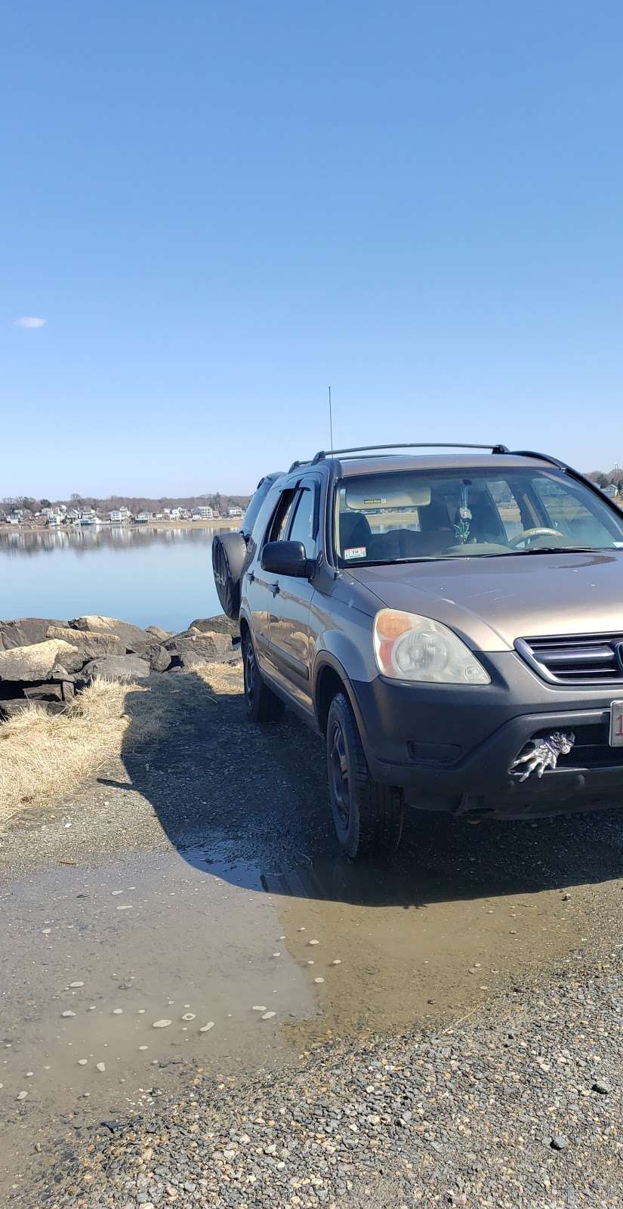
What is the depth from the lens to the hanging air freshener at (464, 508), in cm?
506.2
